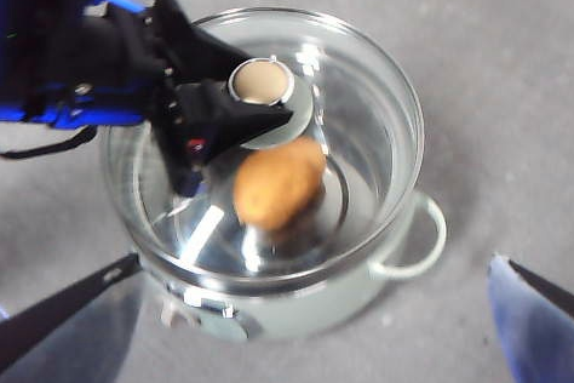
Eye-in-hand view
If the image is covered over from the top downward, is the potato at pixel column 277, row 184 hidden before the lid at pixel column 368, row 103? no
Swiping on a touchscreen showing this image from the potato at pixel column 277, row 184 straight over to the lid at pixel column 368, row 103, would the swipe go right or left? right
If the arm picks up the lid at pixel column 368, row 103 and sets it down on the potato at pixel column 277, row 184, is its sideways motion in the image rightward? no
